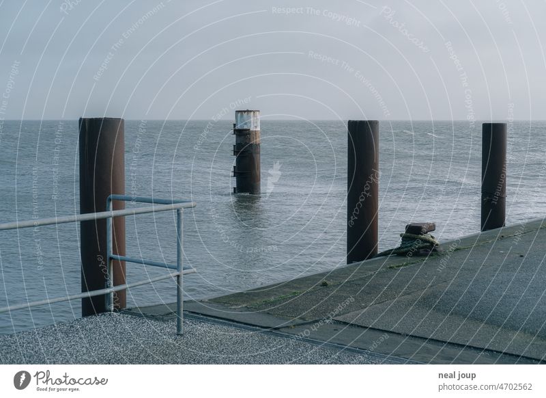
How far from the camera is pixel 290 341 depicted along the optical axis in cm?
541

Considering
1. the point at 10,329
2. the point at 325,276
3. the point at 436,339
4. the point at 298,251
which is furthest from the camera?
the point at 298,251

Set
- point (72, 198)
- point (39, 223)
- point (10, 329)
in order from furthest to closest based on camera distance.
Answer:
point (72, 198), point (10, 329), point (39, 223)

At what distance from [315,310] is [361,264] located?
7.61 ft

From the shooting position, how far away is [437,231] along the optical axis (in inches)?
671

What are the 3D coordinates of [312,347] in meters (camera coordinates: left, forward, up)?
(-0.28, 5.28, -1.07)

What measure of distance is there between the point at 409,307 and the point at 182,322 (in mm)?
2037

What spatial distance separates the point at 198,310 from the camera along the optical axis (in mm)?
6242

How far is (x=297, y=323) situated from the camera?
19.2 feet

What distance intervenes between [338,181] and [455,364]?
90.4 feet

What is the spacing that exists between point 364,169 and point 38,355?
17.4 ft

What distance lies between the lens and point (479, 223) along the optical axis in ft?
61.5

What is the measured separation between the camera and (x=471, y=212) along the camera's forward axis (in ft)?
69.8

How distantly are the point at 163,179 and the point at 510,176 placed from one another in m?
16.7

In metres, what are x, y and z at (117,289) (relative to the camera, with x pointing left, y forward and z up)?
(1.19, 5.57, -0.69)

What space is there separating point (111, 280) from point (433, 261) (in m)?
4.07

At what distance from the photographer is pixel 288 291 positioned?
7.00 metres

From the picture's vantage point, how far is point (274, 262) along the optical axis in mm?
14008

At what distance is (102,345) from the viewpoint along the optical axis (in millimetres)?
5277

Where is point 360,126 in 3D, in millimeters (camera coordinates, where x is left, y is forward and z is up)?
(-1121, 9305, 929)

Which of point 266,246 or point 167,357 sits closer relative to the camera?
point 167,357

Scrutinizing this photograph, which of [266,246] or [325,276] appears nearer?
[325,276]

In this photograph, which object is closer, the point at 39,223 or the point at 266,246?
the point at 39,223
